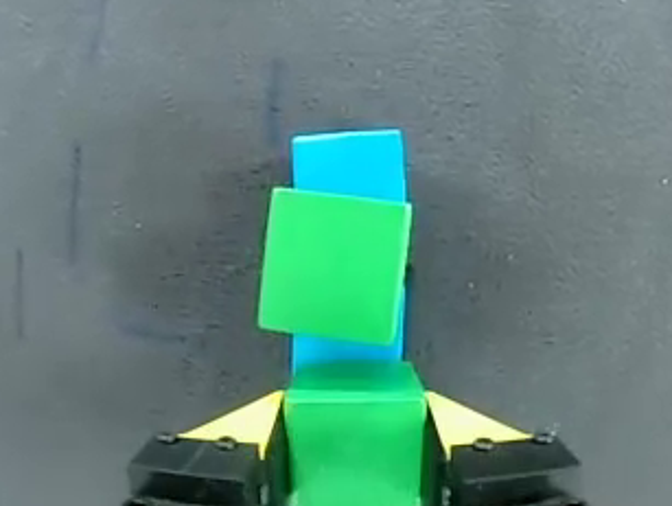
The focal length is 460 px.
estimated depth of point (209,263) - 6.3 inches
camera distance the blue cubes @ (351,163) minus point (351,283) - 1.1 inches
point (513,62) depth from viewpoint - 5.8 inches
